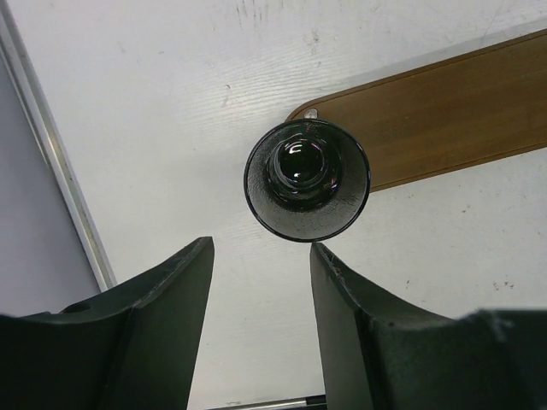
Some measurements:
What's the remaining forward stroke to the dark-tinted cup at pixel (306, 183)? -> 14.0cm
How far into the scene is the dark brown wooden tray at pixel (467, 110), counting from the camera? -> 30.1cm
What lateral offset separates the dark brown wooden tray at pixel (467, 110) from the gripper's fingertips? -> right by 18.0cm
How far left/right must the TCP travel to sit in line with the dark-tinted cup at pixel (306, 183)? -> right by 3.6cm
